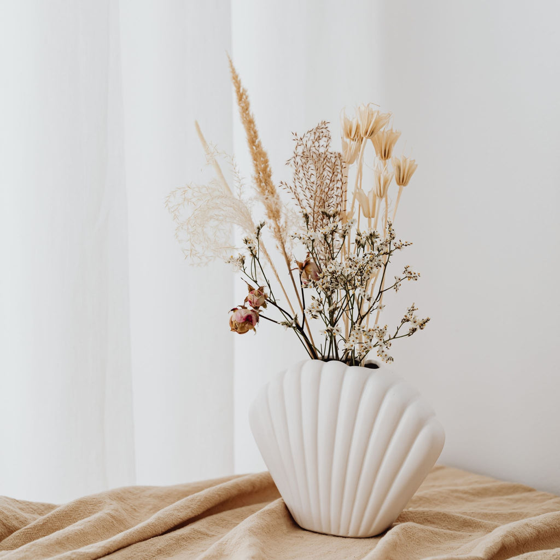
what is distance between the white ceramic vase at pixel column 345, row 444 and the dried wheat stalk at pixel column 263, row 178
The segment joining the white ceramic vase at pixel column 345, row 444 and the dried wheat stalk at pixel column 263, row 178 has a length of 285 mm.
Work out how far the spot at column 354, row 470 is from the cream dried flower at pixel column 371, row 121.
In the real scene, the spot at column 354, row 470 and the cream dried flower at pixel column 371, row 121 are separated by 352 mm, point to point.
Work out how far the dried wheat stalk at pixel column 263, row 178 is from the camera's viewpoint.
The depth at the dried wheat stalk at pixel column 263, row 178 is 941 mm.
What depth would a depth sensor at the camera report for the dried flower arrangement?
Relative to the camera, the dried flower arrangement sits at a depth of 897 mm.
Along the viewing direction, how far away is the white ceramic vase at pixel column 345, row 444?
Looking through the camera, the white ceramic vase at pixel column 345, row 444 is about 895 mm away.
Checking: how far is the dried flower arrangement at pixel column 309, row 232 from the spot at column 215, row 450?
Straight-line distance, the dried flower arrangement at pixel column 309, row 232 to the spot at column 215, row 450: 412 mm.
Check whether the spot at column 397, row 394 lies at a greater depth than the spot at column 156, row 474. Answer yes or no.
No
